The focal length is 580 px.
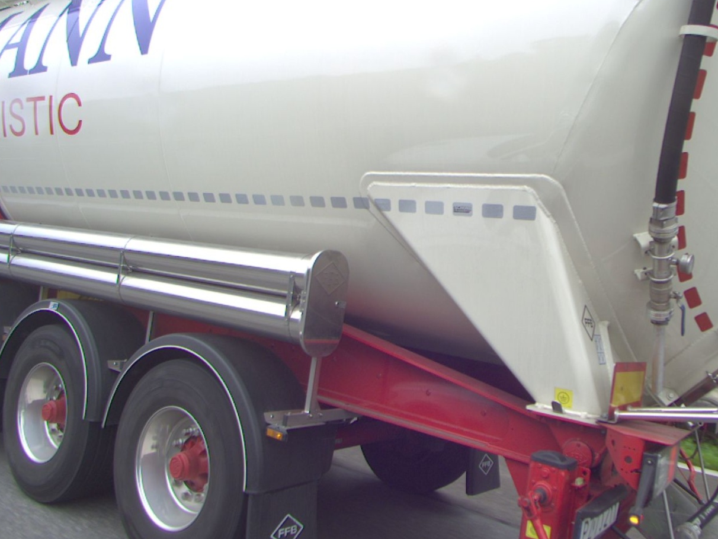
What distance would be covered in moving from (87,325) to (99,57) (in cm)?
156

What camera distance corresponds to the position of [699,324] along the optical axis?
5.83 feet

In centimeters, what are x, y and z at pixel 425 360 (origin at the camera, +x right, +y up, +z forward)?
(48, -63, 412)

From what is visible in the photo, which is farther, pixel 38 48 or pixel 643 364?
pixel 38 48

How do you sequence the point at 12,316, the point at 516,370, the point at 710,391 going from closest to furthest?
1. the point at 710,391
2. the point at 516,370
3. the point at 12,316

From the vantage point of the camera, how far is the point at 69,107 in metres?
3.92

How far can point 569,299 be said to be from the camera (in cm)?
214

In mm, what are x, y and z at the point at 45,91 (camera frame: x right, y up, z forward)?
(-1969, 1081, 4090)

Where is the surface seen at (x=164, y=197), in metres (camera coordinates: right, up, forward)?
(-1.06, 0.38, 3.43)

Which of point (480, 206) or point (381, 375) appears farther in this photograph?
point (381, 375)

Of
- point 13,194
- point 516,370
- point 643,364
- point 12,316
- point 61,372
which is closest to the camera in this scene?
point 643,364

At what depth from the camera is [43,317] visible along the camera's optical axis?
3.88 m

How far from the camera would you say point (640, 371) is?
194 centimetres

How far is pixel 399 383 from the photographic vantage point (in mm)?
2825

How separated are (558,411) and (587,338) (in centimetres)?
171

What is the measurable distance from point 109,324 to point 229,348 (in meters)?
0.85

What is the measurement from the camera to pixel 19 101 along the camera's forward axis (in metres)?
4.33

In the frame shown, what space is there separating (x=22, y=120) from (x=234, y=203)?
205cm

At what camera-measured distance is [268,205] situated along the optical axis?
9.63 ft

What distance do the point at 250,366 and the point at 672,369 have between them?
233 cm

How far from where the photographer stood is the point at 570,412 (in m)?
3.64

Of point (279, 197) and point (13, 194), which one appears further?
point (13, 194)

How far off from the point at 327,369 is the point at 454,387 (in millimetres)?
566
